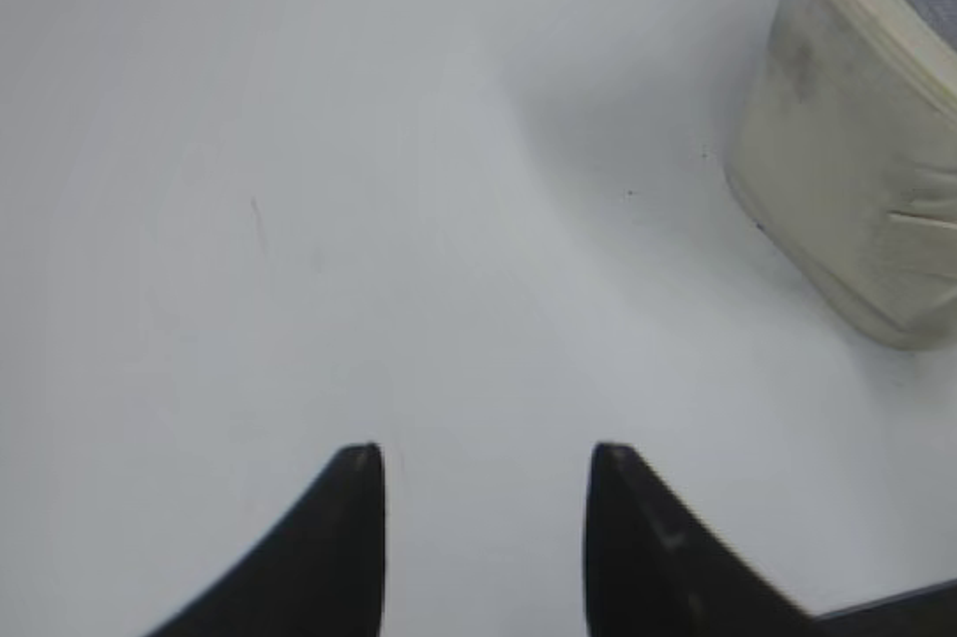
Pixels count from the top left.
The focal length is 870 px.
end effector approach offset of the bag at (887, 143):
221 mm.
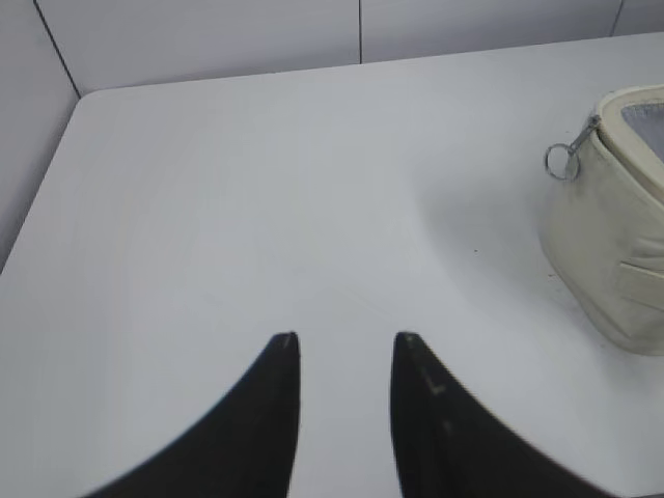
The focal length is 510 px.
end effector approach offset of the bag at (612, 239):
227 mm.
